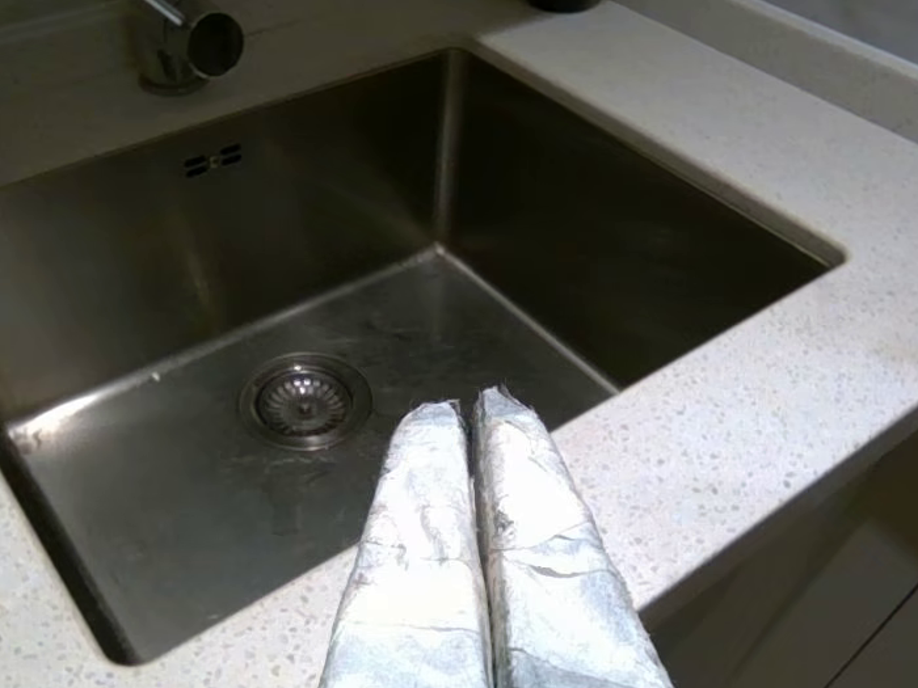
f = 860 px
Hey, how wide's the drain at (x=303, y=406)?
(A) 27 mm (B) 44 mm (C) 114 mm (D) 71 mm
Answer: C
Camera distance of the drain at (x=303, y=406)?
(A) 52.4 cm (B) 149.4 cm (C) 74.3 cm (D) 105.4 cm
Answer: C
